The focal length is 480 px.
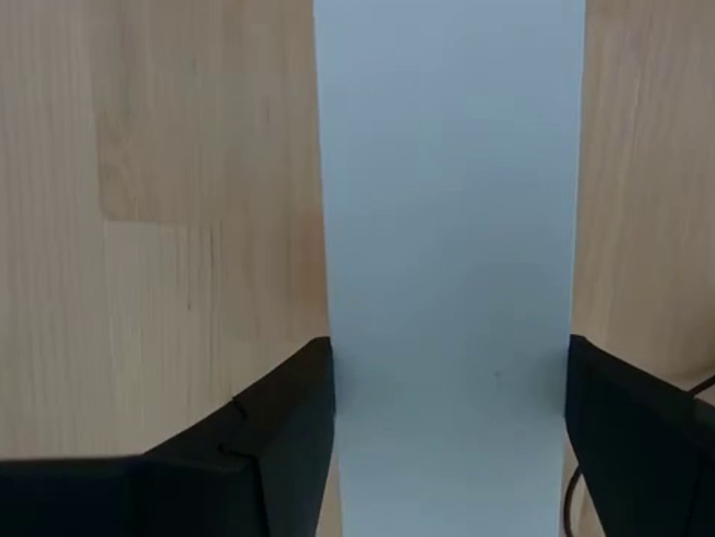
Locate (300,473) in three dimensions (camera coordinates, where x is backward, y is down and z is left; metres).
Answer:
(-0.076, 0.032, 0.009)

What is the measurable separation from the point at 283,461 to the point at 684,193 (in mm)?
151

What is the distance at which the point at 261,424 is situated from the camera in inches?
2.60

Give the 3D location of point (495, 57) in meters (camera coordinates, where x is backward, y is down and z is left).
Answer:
(-0.087, -0.038, -0.025)

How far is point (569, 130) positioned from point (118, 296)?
0.153 metres

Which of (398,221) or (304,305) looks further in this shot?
(304,305)

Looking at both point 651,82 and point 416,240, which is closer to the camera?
point 416,240

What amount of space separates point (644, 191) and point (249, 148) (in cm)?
12.9

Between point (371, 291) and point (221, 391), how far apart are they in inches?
4.09

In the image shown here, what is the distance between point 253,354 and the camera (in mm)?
172

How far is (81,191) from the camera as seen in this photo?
0.553ft

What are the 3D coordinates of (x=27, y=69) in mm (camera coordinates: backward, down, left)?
(-163, -64, 105)

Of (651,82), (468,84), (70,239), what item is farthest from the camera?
(70,239)

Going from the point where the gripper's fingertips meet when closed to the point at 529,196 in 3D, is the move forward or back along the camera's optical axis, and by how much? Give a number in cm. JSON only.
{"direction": "back", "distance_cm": 1.9}

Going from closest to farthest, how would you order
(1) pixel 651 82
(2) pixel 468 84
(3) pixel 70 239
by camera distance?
(2) pixel 468 84 < (1) pixel 651 82 < (3) pixel 70 239

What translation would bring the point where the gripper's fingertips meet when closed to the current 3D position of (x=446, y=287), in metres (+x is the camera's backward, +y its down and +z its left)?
(0.015, -0.015, 0.002)

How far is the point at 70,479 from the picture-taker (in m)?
0.037

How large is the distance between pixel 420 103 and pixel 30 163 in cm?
14.4

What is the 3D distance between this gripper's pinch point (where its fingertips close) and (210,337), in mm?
96

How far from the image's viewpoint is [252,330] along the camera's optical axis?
0.171m

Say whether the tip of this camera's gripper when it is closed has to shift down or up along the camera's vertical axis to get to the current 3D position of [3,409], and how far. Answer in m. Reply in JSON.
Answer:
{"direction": "down", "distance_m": 0.032}

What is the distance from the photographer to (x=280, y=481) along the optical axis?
0.068m

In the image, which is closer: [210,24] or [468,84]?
[468,84]

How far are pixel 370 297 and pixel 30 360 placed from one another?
5.88 inches

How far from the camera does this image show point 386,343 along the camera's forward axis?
0.313 feet

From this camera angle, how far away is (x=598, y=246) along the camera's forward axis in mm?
155

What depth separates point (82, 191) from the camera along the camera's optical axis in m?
0.169
